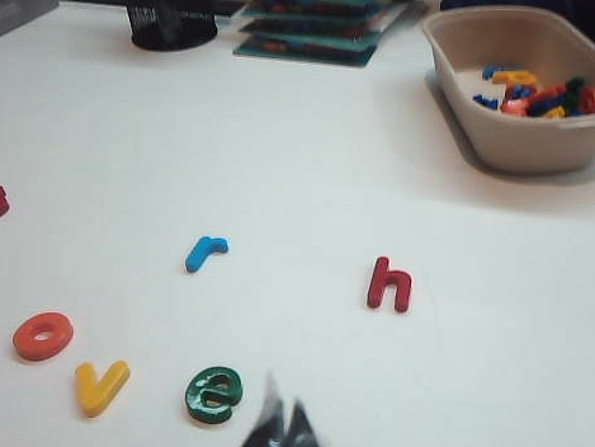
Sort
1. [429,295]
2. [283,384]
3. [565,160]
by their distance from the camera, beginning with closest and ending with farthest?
1. [283,384]
2. [429,295]
3. [565,160]

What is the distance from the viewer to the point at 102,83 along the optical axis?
0.507 metres

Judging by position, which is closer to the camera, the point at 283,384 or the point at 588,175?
the point at 283,384

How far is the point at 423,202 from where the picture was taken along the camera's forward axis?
0.347 metres

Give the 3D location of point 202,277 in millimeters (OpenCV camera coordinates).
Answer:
(-50, 28, 310)

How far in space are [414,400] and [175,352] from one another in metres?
0.109

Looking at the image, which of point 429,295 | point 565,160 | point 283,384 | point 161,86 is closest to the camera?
point 283,384

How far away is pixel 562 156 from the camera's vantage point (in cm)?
34.2

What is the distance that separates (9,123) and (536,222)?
38.8 cm

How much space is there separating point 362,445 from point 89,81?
15.92 inches

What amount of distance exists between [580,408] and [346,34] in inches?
15.35

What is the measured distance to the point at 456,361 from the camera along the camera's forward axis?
0.256 m

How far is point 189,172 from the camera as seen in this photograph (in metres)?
0.388

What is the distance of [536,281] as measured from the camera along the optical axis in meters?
0.289

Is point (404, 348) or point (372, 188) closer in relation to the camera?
point (404, 348)

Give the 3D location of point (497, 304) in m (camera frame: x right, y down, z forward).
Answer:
(0.098, 0.040, 0.280)

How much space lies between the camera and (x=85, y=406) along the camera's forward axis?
0.249 m

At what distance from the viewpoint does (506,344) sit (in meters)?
0.260

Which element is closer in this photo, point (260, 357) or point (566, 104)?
point (260, 357)

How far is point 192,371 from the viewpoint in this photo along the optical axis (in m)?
0.263

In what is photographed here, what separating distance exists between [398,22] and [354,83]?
0.486ft

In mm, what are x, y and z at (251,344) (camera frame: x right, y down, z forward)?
(-21, 56, 272)

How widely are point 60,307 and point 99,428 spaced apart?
78mm
